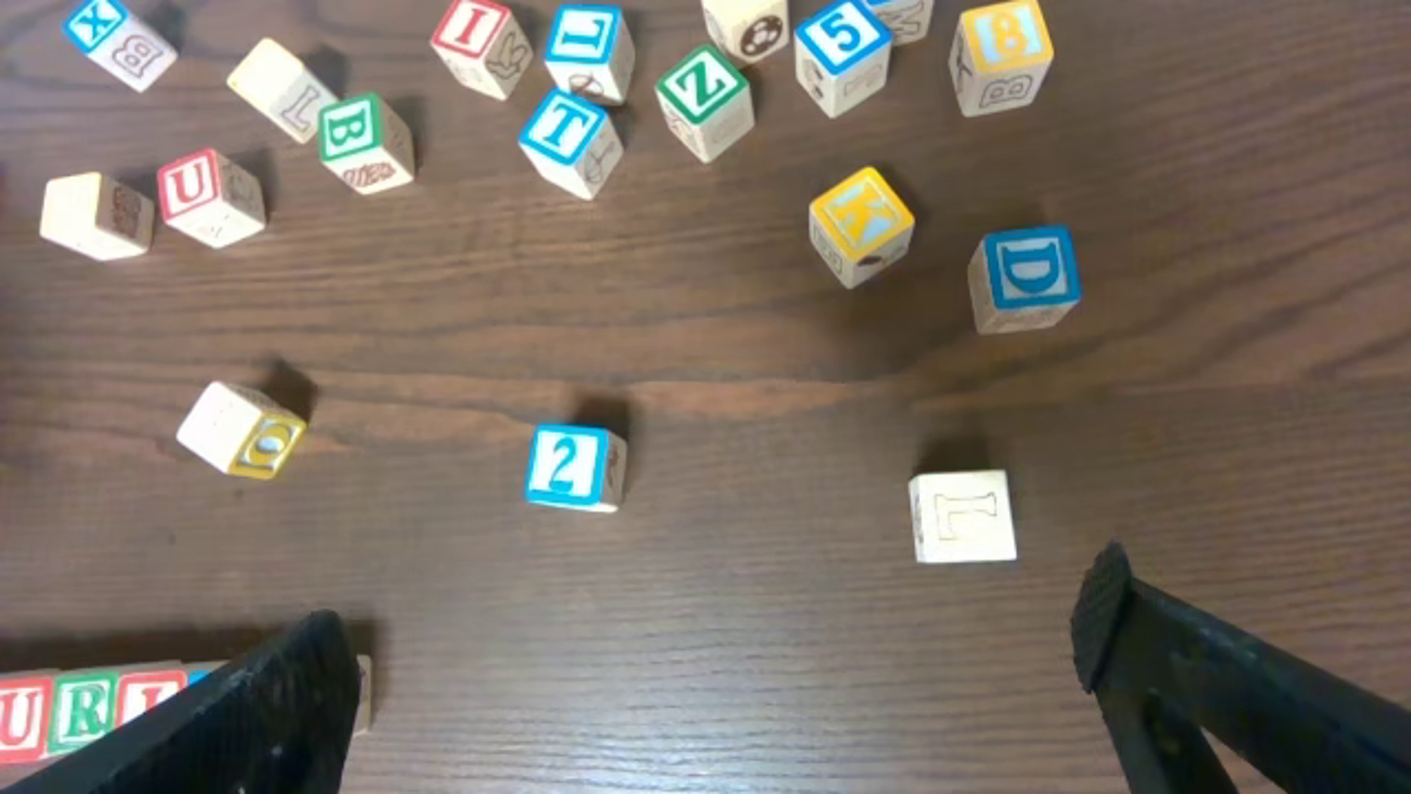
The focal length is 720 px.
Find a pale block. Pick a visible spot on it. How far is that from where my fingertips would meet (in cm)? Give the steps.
Where the fingertips would meet: at (697, 657), depth ≈ 9.5 cm
Pale block: at (100, 217), depth ≈ 33.5 cm
Forward = object depth − fingertip depth = 33.5 − 9.5 = 24.0 cm
Right of the fingertips ≈ -28.3 cm
Down from the fingertips ≈ -11.9 cm
Distance = √(forward² + right² + down²) = √(24.0² + (-28.3)² + (-11.9)²) = 39.0 cm
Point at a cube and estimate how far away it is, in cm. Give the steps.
Position in the image: (1026, 290)
Edges: (1016, 232), (1032, 330)
Span in pixels = √((1032 − 1016)² + (330 − 232)²) = 99 px
True span ≈ 3.8 cm
Distance from the camera = focal length × true span ÷ span in pixels = 720 × 3.8 ÷ 99 = 27.6 cm
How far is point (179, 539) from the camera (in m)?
0.324
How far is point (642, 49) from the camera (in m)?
0.343
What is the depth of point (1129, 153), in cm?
29.4
